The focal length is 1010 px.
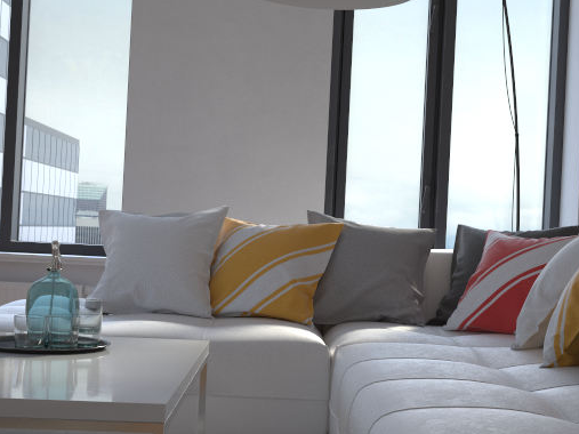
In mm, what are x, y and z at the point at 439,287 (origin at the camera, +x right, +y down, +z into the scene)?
(615, 289, 4128)

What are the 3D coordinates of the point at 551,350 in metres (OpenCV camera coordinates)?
(0.70, 0.36, 2.66)

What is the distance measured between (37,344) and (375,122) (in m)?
3.42

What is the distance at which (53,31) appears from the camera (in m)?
5.56

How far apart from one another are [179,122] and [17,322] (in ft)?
9.10

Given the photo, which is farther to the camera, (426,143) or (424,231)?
(426,143)

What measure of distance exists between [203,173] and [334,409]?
2.36 metres

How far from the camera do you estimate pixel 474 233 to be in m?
4.11

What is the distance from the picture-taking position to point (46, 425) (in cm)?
177

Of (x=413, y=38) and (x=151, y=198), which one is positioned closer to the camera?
(x=151, y=198)

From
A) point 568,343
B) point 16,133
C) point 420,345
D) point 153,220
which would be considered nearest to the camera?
point 568,343

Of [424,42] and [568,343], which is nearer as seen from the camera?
[568,343]

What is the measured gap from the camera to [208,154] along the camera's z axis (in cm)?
509

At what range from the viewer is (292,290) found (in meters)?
3.79

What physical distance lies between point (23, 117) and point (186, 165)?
1.06 m

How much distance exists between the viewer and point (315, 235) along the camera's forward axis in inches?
156

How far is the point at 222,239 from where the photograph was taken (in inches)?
161

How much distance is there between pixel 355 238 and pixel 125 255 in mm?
896

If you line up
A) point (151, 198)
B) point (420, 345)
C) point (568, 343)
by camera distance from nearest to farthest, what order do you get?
point (568, 343) → point (420, 345) → point (151, 198)

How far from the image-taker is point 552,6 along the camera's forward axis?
5.59 metres

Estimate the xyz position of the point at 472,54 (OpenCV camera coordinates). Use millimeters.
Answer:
(1014, -903, 5583)

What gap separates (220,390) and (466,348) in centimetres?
79

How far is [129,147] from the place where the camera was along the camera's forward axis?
200 inches
